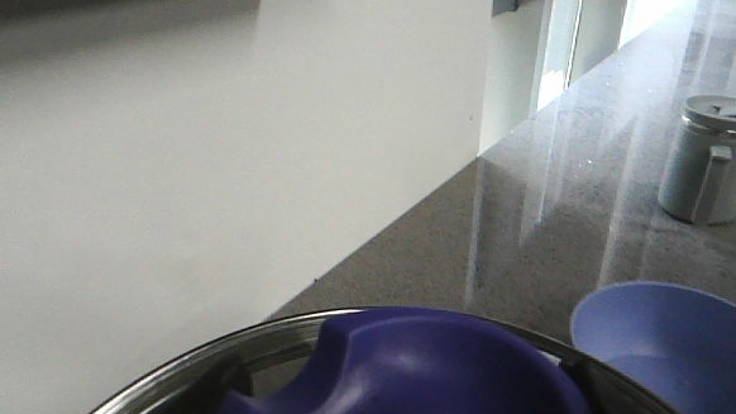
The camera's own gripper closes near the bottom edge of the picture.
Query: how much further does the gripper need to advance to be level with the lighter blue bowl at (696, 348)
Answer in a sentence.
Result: The fingertips would draw level with the lighter blue bowl at (696, 348) after a forward move of 321mm.
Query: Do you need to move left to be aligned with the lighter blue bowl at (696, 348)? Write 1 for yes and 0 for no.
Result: 0
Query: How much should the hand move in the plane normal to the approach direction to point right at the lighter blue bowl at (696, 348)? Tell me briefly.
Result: Shift 230mm right and 188mm down.
